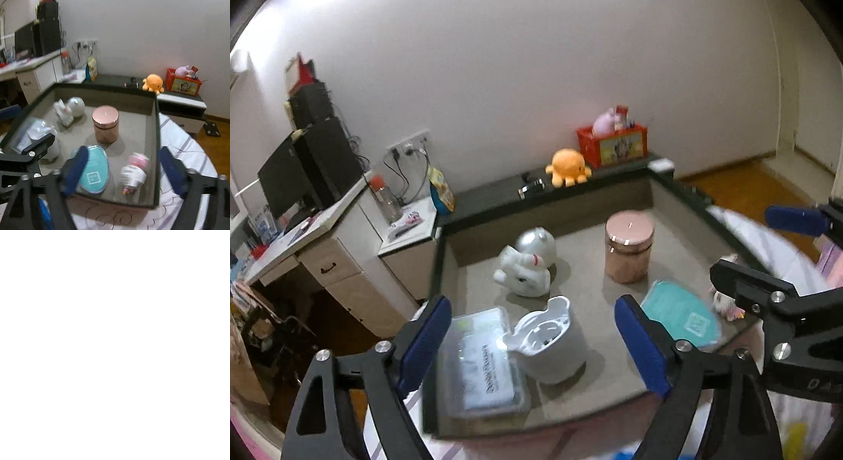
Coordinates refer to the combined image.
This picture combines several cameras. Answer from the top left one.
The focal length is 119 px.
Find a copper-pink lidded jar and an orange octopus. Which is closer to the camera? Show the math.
Copper-pink lidded jar: pixel (105, 126), depth ≈ 18.4 cm
Orange octopus: pixel (153, 82), depth ≈ 91.0 cm
Depths: 18.4 < 91.0
Answer: copper-pink lidded jar
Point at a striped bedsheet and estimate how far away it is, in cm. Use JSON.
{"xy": [183, 149], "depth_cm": 20.7}
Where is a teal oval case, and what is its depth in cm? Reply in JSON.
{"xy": [94, 171], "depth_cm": 13.9}
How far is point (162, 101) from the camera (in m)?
0.913
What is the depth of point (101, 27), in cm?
88.1
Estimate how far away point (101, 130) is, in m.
0.191
